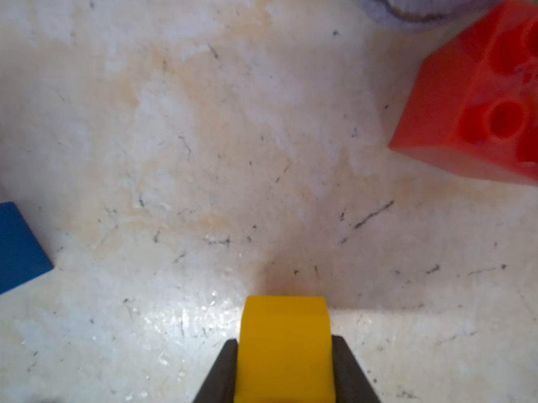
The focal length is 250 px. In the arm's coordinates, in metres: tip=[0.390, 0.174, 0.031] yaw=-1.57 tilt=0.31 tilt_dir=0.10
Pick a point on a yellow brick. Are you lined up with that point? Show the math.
Yellow brick: at (285, 357)
Where the gripper would land: (282, 359)
Error right in the image ~ 0.001 m
Error up in the image ~ 0.009 m
Image right, in the arm's axes = (cos(yaw), sin(yaw)) = (cos(-1.57), sin(-1.57)) = (0.001, -1.000)
Image up, in the arm's axes = (-sin(yaw), cos(yaw)) = (1.000, 0.001)
Move = error right * image right + error up * image up = 0.001 * (0.001, -1.000) + 0.009 * (1.000, 0.001) = (0.009, -0.001) m
Target = tip + move = (0.390, 0.174) + (0.009, -0.001) = (0.399, 0.173) m
Distance to move = sqrt(0.009**2 + (-0.001)**2) = 0.009 m
Lined up (within 0.02 m)? 0.009 < 0.02, so yes
